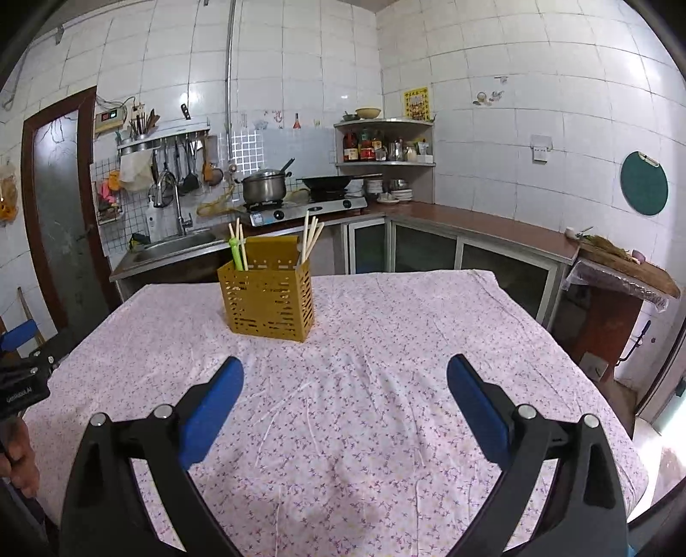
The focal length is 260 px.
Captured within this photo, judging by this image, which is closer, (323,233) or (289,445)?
(289,445)

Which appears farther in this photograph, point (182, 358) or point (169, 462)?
point (182, 358)

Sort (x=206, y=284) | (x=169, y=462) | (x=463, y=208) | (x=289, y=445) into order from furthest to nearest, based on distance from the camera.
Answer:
(x=463, y=208) > (x=206, y=284) > (x=289, y=445) > (x=169, y=462)

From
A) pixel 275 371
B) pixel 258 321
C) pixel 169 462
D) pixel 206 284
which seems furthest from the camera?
pixel 206 284

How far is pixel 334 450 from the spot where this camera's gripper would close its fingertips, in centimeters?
20.0

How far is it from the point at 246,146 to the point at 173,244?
2.603ft

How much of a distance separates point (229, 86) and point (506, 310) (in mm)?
1857

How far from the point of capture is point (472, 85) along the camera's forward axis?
4.164 ft

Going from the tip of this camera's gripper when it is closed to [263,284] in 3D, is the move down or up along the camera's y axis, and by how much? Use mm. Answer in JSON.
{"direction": "up", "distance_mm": 31}

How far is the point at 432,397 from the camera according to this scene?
0.318 meters

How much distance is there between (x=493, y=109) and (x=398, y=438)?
1.858m

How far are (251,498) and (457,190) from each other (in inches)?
77.90

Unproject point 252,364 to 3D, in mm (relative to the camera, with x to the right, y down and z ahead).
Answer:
(-145, 134, 392)

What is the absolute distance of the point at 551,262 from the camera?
818 millimetres

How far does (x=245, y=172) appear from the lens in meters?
1.541

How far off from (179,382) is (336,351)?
0.874ft

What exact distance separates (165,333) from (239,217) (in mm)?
1104

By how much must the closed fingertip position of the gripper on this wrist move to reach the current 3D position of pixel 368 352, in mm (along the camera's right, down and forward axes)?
(40, 78, 285)

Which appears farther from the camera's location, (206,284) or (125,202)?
(125,202)

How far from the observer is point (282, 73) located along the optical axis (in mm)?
1416

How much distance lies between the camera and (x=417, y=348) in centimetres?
41.6

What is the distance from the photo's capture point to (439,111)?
1.575 metres

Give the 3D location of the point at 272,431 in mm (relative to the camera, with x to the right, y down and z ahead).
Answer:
(-88, 186, 279)

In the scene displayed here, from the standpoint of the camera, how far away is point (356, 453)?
0.250m

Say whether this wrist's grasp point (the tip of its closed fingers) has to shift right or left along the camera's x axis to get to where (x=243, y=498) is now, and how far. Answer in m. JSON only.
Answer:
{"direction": "left", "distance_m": 0.103}

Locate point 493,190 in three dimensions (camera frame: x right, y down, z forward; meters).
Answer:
(0.995, -0.598, 1.474)

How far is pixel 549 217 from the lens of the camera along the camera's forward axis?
119.9cm
